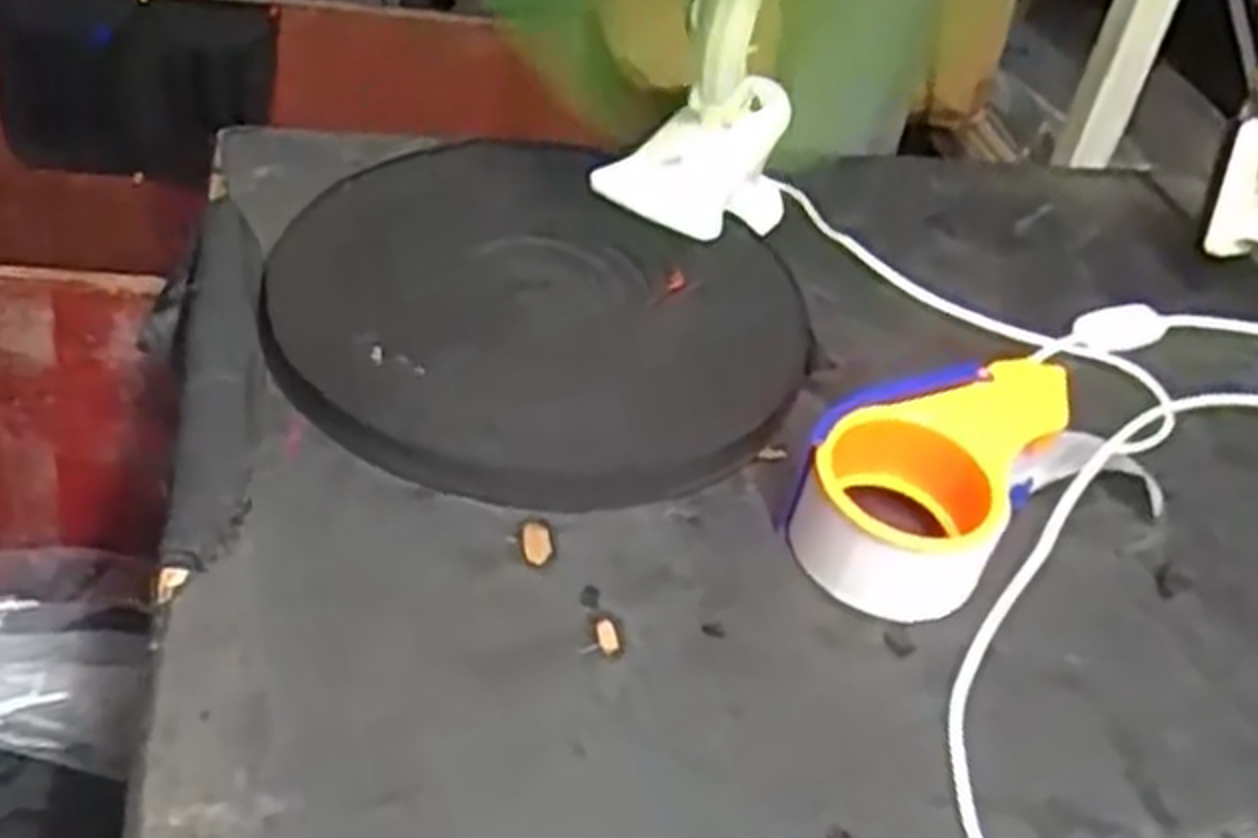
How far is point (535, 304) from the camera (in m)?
0.680
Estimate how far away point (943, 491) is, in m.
0.560
